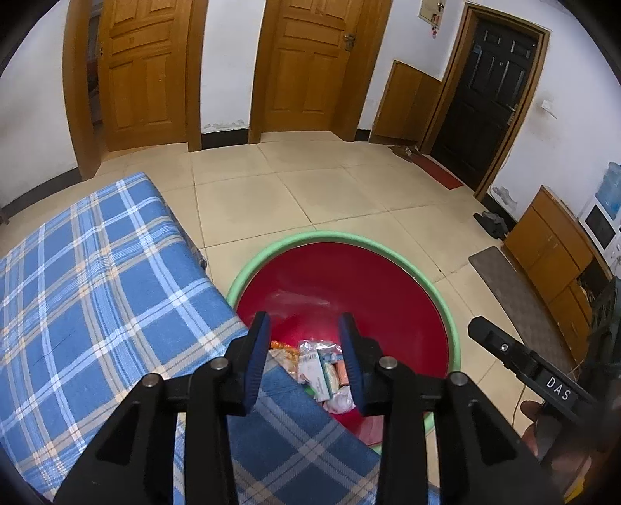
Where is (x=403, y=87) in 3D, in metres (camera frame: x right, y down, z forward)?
(0.895, -1.579, 1.692)

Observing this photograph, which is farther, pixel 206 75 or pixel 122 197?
pixel 206 75

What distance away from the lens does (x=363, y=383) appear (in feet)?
0.23

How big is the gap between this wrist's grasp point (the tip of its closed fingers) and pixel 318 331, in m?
0.32

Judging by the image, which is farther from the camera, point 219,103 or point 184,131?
point 184,131

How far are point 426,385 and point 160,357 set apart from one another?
16.8 centimetres

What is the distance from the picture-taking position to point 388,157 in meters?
1.96

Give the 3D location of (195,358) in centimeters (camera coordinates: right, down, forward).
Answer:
(-8.0, 7.2, 14.6)

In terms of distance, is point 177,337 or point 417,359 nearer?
point 177,337

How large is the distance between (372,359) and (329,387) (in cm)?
30.8

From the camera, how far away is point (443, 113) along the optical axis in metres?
1.96

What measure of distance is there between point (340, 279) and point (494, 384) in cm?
98.1

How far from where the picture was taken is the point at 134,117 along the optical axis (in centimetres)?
123.7

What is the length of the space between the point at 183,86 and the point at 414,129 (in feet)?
7.41

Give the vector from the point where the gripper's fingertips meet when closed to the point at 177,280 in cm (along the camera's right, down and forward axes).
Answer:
(-11.3, -1.5, 5.5)

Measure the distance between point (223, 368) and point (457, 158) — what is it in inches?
110.00

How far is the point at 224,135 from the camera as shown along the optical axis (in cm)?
148.2

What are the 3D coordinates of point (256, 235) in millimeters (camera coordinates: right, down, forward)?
(-223, -92, 1020)

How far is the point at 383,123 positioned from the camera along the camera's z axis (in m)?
1.99

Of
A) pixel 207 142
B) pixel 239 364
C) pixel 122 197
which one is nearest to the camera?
pixel 239 364

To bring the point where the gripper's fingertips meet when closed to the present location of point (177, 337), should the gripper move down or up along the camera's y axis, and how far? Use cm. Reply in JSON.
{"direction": "down", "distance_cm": 2.6}

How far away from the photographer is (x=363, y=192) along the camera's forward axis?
1.42 m

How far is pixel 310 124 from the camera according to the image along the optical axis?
1.97 meters

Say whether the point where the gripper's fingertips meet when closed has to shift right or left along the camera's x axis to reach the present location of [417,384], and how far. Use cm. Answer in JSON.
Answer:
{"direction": "right", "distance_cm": 3.5}

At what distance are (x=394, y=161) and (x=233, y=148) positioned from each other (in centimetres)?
135.5

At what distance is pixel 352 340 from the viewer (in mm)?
94

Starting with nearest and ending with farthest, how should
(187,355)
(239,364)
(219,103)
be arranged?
(239,364), (187,355), (219,103)
